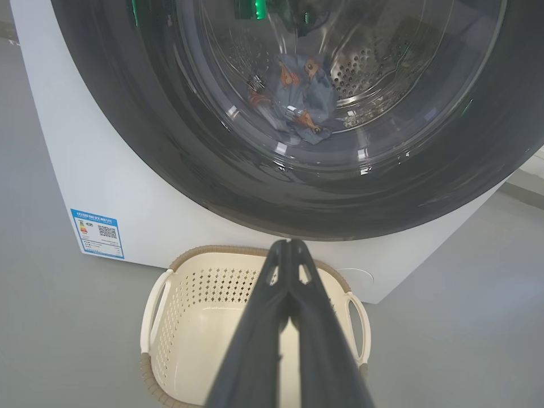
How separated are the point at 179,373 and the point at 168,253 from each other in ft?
0.598

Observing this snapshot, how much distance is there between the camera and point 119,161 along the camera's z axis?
356mm

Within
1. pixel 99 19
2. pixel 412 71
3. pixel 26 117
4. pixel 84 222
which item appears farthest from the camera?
pixel 26 117

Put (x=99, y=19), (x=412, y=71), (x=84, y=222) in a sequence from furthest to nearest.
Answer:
1. (x=84, y=222)
2. (x=412, y=71)
3. (x=99, y=19)

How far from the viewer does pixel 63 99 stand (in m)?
0.302

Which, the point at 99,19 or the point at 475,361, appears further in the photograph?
the point at 475,361

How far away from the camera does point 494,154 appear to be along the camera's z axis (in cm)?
26.5

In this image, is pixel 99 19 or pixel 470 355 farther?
pixel 470 355

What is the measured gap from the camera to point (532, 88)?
0.222 metres

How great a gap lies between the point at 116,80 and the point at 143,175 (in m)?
0.137

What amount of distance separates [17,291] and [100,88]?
389 mm

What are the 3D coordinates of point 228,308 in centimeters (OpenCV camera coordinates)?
(-7.7, 18.9, 51.6)

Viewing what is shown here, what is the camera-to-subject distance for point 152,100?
0.269m

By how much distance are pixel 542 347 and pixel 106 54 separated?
97.1cm

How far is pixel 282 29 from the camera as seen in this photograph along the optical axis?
0.327 metres

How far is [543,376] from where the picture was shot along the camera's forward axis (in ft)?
1.738

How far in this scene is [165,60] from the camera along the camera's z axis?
0.258m

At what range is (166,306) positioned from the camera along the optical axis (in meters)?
0.390

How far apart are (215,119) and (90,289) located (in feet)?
1.238

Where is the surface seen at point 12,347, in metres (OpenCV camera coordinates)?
(-0.359, 0.198, 0.399)

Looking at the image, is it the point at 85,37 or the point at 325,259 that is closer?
the point at 85,37

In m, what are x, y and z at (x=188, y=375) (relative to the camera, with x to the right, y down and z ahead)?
(-0.124, 0.258, 0.431)

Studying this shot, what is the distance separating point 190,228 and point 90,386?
0.248 m
